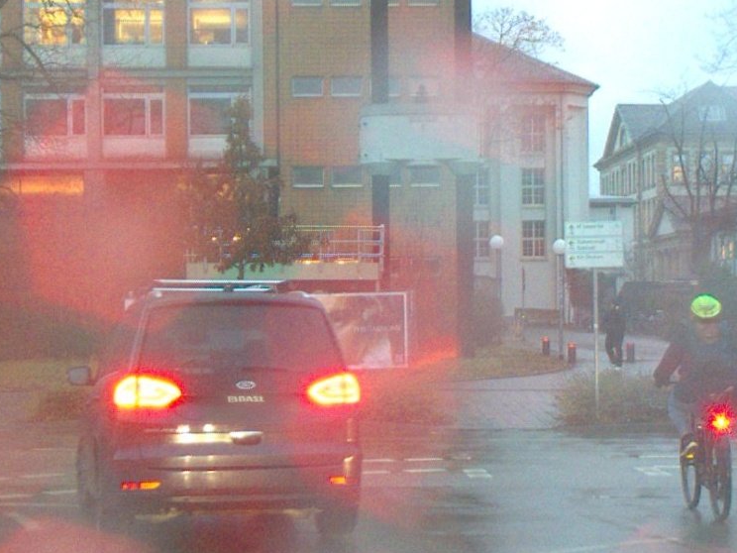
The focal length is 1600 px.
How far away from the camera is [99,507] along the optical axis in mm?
10183

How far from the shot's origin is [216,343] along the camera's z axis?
1036cm

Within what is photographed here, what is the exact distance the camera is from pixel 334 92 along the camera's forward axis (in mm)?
67136

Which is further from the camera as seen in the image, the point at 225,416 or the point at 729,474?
the point at 729,474

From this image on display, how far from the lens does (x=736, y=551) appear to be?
1199 cm

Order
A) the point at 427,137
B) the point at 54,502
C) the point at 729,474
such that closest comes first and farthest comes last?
the point at 54,502 < the point at 729,474 < the point at 427,137

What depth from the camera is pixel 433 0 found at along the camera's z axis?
67241mm

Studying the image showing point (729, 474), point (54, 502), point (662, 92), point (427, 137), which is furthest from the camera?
point (662, 92)

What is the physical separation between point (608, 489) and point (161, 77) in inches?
2229

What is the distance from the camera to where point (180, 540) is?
403 inches

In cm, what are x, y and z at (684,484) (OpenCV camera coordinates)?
(240, 150, 1209)

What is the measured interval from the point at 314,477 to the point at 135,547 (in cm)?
123

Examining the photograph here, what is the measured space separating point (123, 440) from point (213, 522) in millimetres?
768

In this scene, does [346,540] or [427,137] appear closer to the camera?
[346,540]

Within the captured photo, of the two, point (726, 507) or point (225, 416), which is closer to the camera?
point (225, 416)

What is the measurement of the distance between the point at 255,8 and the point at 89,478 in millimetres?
58104

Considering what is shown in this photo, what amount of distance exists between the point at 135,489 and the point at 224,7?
5836 cm

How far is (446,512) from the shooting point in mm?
10429

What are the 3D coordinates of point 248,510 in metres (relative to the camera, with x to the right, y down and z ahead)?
(-0.78, 1.44, 10.29)

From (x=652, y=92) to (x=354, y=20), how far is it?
12.7 meters

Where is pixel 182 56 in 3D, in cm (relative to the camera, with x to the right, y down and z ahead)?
(-775, -872, 6703)

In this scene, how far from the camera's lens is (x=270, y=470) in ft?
34.0

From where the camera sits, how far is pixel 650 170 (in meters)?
12.3
